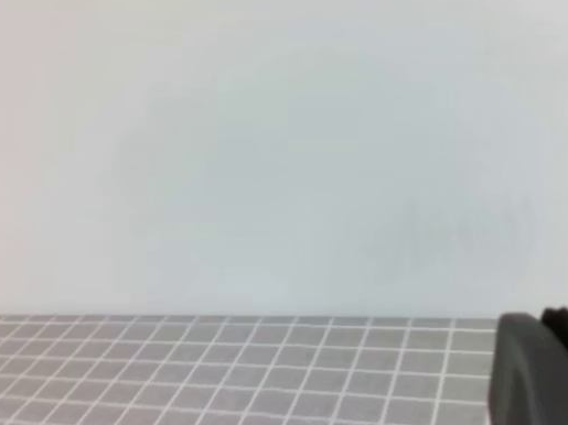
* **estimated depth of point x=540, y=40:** 0.60 m
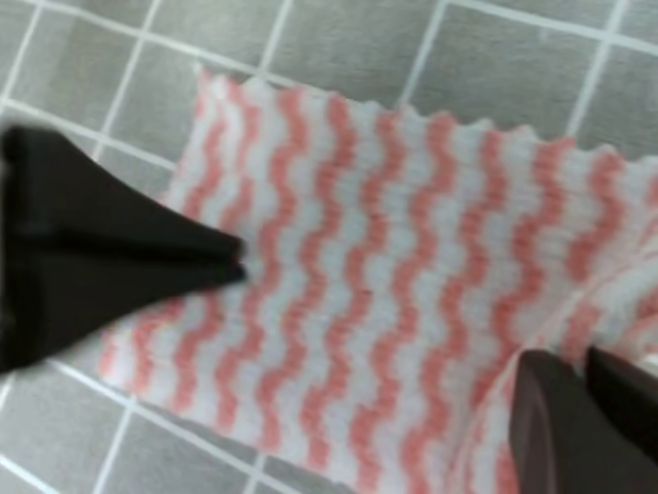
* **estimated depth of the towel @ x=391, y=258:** 0.19 m
